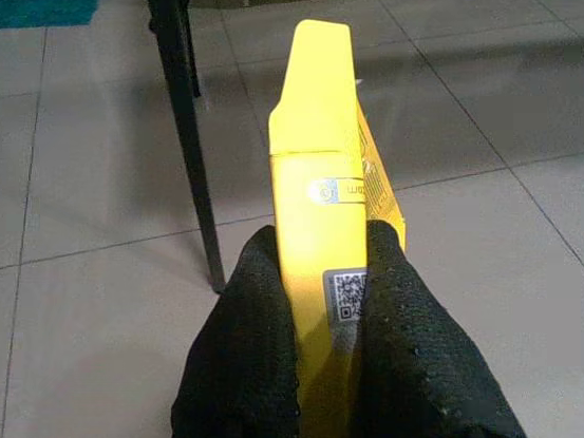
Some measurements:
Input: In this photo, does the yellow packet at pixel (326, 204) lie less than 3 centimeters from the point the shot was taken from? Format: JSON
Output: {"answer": false}
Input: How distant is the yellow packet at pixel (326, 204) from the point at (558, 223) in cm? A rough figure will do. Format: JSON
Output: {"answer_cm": 108}
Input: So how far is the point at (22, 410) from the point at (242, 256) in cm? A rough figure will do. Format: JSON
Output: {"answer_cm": 84}
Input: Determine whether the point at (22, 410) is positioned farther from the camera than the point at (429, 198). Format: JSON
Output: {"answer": false}
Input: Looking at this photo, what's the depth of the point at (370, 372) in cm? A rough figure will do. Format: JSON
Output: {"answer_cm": 6}
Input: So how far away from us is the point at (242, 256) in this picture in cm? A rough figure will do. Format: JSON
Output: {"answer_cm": 8}
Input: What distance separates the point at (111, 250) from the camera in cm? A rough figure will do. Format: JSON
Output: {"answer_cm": 89}
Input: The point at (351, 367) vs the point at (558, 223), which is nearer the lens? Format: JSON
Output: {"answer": "point at (351, 367)"}
